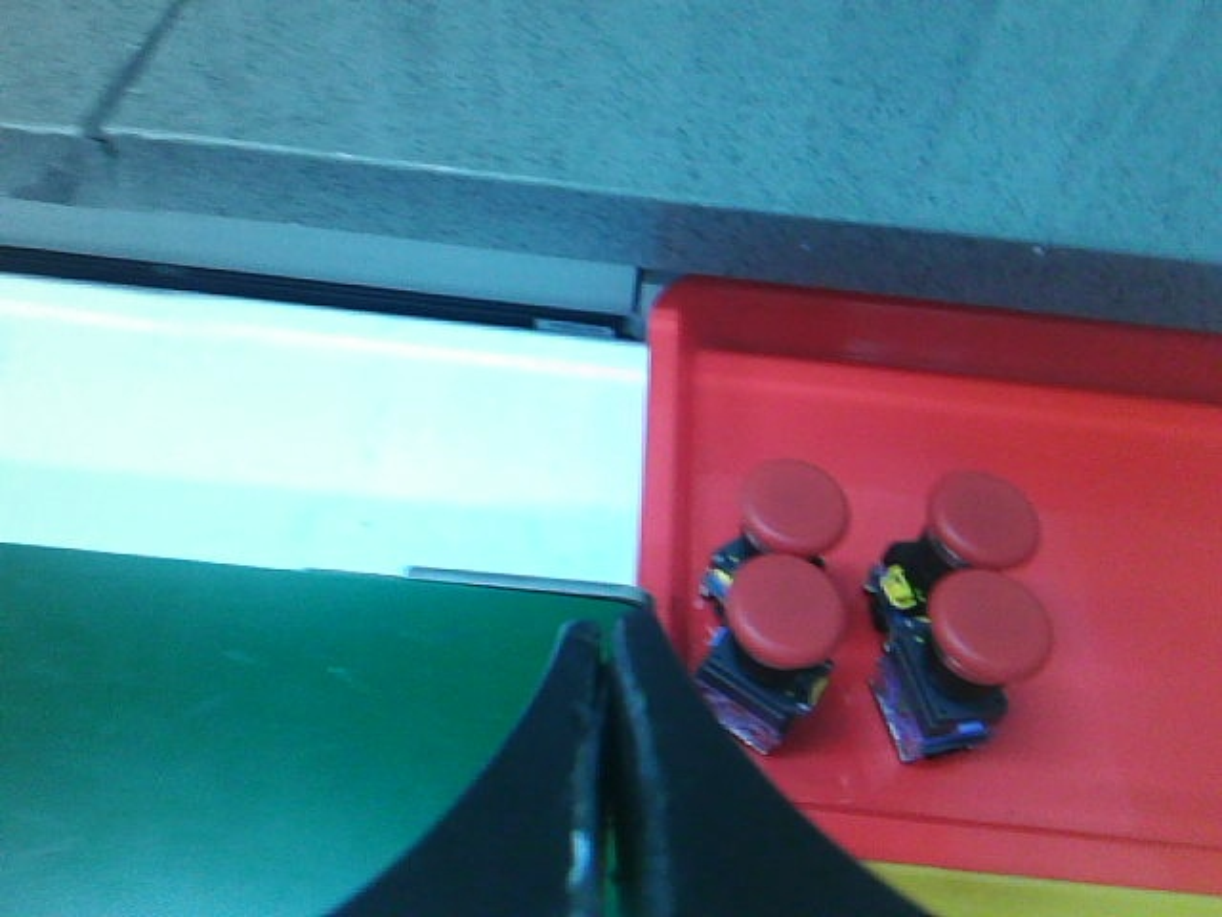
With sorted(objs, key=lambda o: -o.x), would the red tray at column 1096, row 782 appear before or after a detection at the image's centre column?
before
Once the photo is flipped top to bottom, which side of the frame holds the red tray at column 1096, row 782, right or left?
right
